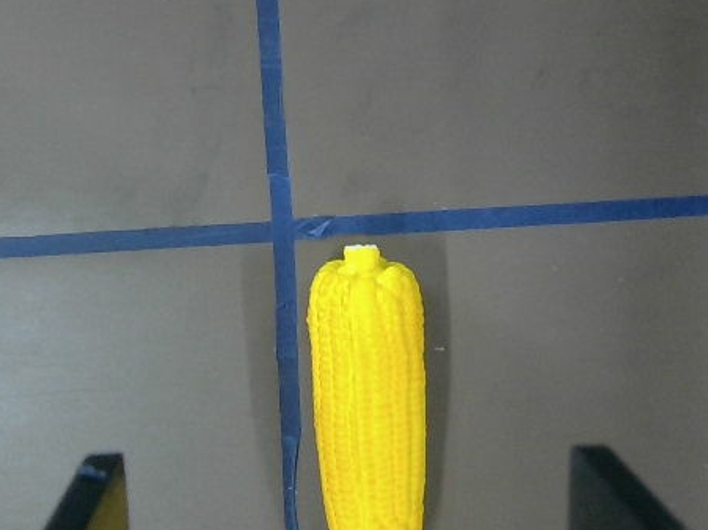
> how far is the yellow corn at (369,406) away from the gripper tips
[A] 7.9 cm
[B] 32.3 cm
[C] 16.0 cm
[C]
